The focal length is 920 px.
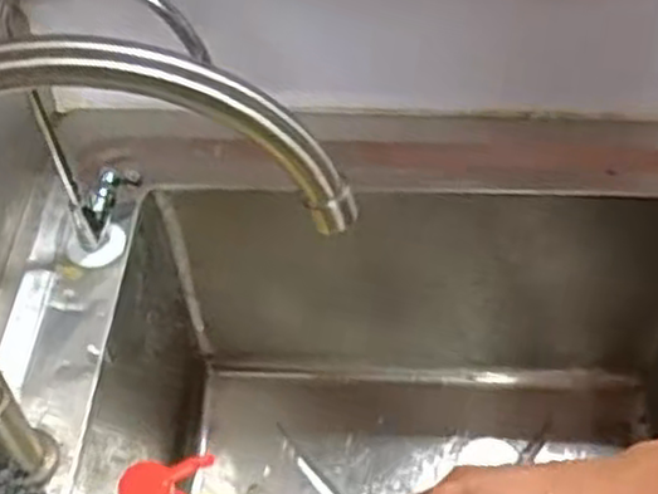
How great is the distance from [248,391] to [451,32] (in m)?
0.409

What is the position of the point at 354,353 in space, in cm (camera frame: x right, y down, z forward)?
(2.6, 10.6, 91.0)

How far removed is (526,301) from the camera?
879mm

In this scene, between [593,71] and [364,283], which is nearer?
[593,71]

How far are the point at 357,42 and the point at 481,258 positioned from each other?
0.234 meters

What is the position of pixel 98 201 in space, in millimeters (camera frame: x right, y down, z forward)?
(-164, -32, 666)

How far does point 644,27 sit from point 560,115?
0.306ft

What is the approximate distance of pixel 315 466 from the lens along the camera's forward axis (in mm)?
853

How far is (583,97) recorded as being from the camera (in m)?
0.769

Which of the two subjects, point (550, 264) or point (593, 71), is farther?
point (550, 264)

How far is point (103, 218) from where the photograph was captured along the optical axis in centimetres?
68.5

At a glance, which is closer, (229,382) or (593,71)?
(593,71)

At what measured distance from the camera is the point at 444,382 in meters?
0.899

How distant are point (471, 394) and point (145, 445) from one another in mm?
323

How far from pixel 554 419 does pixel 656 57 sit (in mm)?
364

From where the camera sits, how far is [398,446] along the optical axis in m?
0.860

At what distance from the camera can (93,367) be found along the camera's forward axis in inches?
24.52

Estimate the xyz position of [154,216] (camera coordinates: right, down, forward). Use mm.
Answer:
(-138, -24, 736)

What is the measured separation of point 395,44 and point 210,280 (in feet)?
0.871

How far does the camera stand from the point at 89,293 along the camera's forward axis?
671 mm

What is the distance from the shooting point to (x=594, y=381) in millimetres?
883
